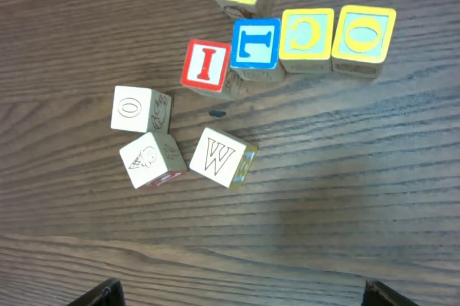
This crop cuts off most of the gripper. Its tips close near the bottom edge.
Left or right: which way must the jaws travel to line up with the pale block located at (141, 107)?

left

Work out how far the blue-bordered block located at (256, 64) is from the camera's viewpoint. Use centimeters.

19.7

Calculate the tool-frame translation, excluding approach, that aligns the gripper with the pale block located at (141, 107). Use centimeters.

left: 6.9, then up: 2.3

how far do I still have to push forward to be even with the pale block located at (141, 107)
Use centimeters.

15.0

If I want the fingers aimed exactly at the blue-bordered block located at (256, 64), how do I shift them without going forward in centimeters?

right: 0.9, then up: 5.1

